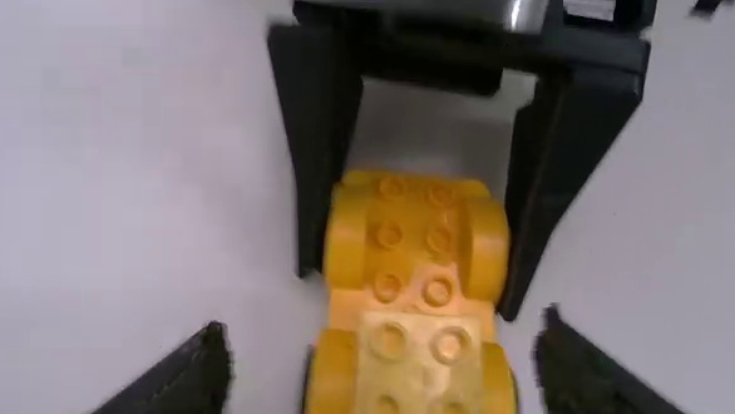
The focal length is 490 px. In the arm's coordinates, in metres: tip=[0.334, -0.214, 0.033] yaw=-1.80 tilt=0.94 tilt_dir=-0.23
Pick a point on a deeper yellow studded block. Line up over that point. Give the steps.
Deeper yellow studded block: pixel (410, 385)
Going straight down, the gripper lands at: (376, 366)
Error right in the picture ≈ 0.008 m
Error up in the picture ≈ -0.004 m
Picture right, in the arm's axes = (cos(yaw), sin(yaw)) = (cos(-1.80), sin(-1.80)) = (-0.227, -0.974)
Picture up, in the arm's axes = (-sin(yaw), cos(yaw)) = (0.974, -0.227)
Move = error right * picture right + error up * picture up = 0.008 * (-0.227, -0.974) + (-0.004) * (0.974, -0.227) = (-0.006, -0.007) m
Goal = tip + move = (0.334, -0.214) + (-0.006, -0.007) = (0.328, -0.221) m
Distance to move = sqrt((-0.006)^2 + (-0.007)^2) = 0.009 m
Lined up already (within 0.02 m)? 0.009 < 0.02, so yes
